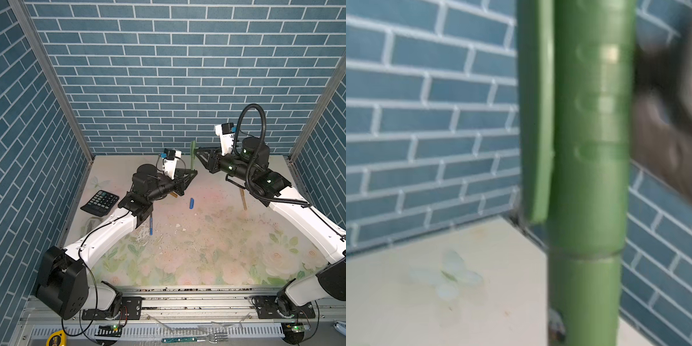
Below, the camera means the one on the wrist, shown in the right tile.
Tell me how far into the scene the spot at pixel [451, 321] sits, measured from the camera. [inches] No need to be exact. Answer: 22 in
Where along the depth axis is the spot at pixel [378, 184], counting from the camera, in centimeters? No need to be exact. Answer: 60 cm
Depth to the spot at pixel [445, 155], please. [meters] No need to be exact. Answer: 0.66 m
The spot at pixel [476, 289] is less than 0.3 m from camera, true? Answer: no
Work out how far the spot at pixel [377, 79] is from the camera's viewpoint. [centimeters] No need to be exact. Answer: 52 cm
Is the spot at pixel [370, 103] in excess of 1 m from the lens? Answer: no
